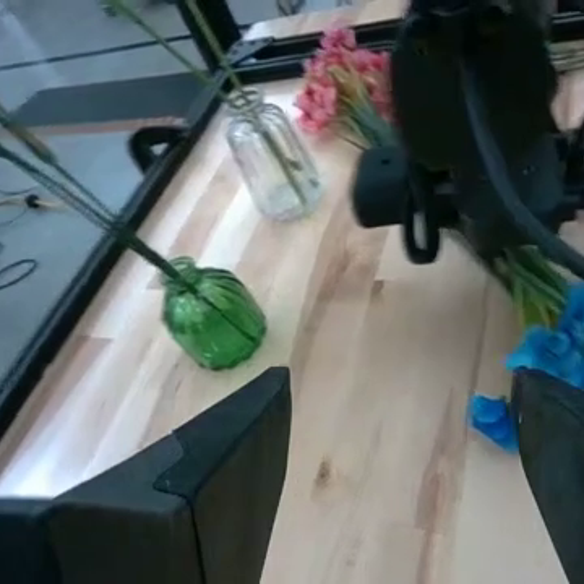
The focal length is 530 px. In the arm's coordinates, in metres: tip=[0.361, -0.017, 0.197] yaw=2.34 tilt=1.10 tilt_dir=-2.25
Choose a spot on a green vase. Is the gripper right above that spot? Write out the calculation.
Green vase: at (214, 322)
Spot straight below the gripper: below the image
Error right in the image ≈ -0.152 m
Error up in the image ≈ 0.175 m
Image right, in the arm's axes = (cos(yaw), sin(yaw)) = (cos(2.34), sin(2.34)) = (-0.696, 0.718)
Image up, in the arm's axes = (-sin(yaw), cos(yaw)) = (-0.718, -0.696)
Move = error right * image right + error up * image up = -0.152 * (-0.696, 0.718) + 0.175 * (-0.718, -0.696) = (-0.020, -0.231) m
Target = tip + move = (0.361, -0.017) + (-0.020, -0.231) = (0.341, -0.248) m
Length of the move = sqrt((-0.020)^2 + (-0.231)^2) = 0.232 m
Lined up (within 0.02 m)? 0.232 >= 0.02, so no
